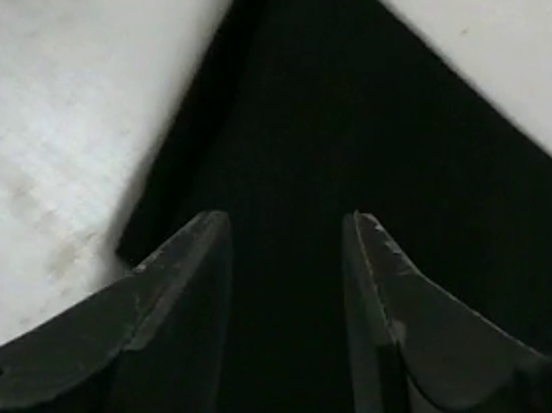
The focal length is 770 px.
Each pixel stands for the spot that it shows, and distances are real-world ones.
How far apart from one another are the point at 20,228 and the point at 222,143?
69 mm

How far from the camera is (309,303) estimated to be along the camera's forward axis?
0.281m

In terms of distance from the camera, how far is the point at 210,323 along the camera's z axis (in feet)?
0.455

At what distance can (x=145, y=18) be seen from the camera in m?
0.239

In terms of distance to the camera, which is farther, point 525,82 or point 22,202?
point 525,82

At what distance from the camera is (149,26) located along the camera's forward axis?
240 millimetres

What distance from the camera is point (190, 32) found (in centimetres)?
25.0

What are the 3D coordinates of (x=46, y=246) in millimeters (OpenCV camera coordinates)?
(-65, 11, 223)

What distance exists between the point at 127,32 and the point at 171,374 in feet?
0.506

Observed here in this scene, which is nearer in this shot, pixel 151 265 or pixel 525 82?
pixel 151 265

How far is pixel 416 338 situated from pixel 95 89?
0.552 feet

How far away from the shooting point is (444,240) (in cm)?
32.5

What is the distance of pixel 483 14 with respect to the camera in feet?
1.137

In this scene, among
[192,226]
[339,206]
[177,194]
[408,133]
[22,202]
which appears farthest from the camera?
[408,133]

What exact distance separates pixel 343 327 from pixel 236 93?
0.319 feet

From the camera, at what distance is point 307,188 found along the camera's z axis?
27.7cm

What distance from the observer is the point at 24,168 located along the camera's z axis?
218mm

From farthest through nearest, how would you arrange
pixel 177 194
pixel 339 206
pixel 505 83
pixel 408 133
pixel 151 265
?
pixel 505 83 → pixel 408 133 → pixel 339 206 → pixel 177 194 → pixel 151 265

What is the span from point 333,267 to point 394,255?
0.563 feet

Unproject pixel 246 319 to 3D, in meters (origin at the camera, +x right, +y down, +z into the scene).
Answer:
(-0.010, 0.038, 0.264)

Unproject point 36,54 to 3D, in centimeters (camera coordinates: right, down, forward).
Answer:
(-6.8, -4.3, 21.8)

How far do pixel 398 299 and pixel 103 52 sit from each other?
16.0 centimetres

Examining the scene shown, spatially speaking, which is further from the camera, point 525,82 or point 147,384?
point 525,82
